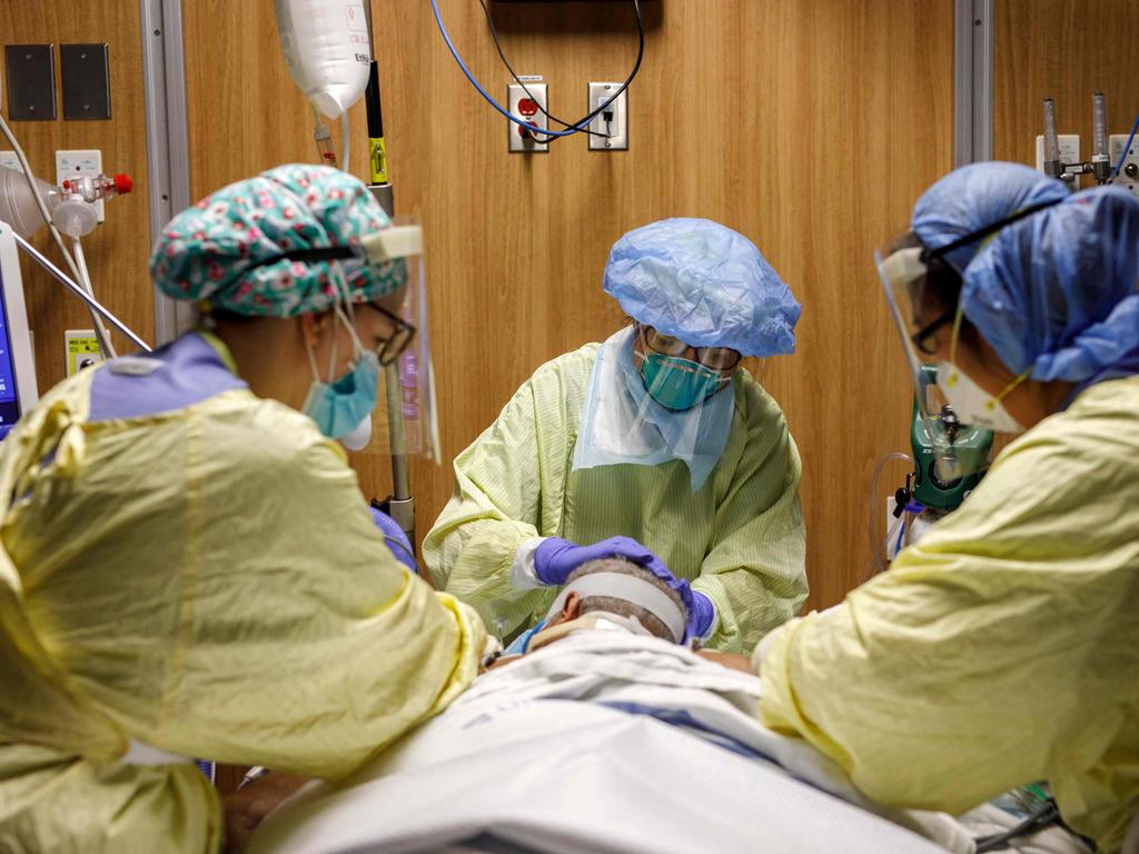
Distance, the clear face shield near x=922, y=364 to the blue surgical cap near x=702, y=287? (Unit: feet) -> About 1.4 feet
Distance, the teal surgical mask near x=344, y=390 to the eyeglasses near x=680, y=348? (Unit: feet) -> About 2.0 feet
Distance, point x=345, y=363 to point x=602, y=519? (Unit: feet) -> About 2.3 feet
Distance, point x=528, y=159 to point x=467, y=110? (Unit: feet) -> About 0.4 feet
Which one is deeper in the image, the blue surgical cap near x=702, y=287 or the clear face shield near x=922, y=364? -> The blue surgical cap
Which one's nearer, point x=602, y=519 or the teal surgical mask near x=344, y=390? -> The teal surgical mask near x=344, y=390
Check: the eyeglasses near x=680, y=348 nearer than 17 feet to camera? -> Yes
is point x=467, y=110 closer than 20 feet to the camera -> Yes
